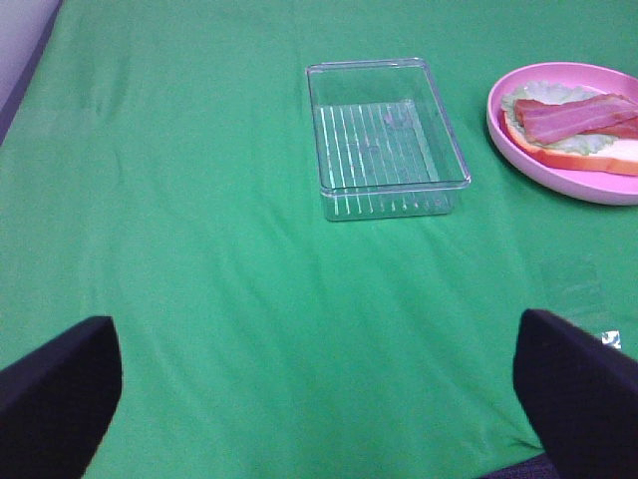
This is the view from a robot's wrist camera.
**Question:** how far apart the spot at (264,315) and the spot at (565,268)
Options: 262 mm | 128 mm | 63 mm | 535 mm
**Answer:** 262 mm

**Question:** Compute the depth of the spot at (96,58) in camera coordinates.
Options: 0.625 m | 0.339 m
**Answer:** 0.625 m

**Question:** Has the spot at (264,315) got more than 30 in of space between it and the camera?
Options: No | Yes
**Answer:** No

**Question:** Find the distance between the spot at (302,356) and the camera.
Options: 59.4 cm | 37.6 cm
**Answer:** 37.6 cm

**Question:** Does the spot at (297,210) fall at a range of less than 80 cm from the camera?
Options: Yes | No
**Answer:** Yes

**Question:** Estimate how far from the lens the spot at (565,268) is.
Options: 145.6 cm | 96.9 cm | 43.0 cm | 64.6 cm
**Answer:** 43.0 cm

